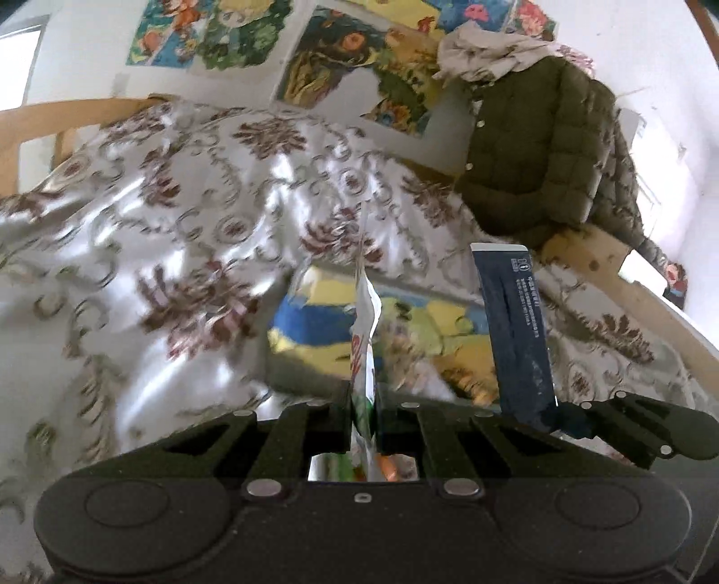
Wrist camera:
**Find a dark green padded jacket and give the pixel.**
[548, 153]

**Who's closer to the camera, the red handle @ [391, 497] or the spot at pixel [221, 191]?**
can't see any red handle

